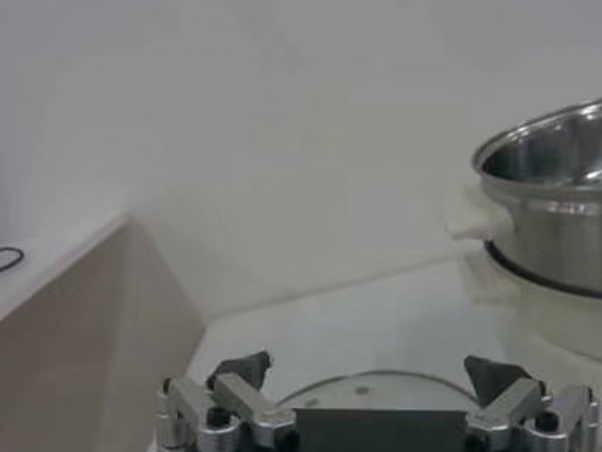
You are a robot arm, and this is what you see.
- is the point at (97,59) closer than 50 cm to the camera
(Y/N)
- N
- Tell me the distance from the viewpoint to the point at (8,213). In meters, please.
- It's 0.803 m away.
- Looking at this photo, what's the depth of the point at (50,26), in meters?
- 0.718 m, roughly.
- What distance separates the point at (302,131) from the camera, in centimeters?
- It's 72.8 cm away.
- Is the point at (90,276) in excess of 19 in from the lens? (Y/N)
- Y
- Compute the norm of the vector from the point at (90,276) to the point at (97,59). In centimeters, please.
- About 33.0 cm.
